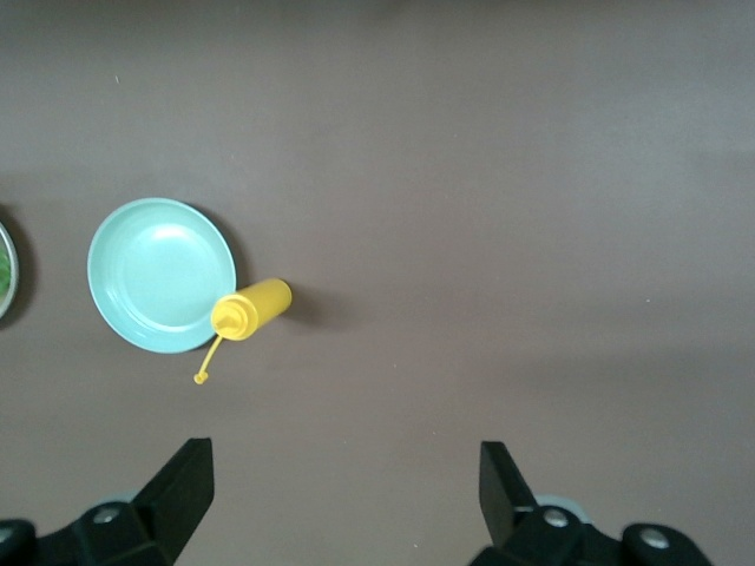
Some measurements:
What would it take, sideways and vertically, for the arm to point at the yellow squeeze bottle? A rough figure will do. Left: 12 centimeters and up: 0 centimeters
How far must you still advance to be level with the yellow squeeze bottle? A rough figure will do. 29 centimeters
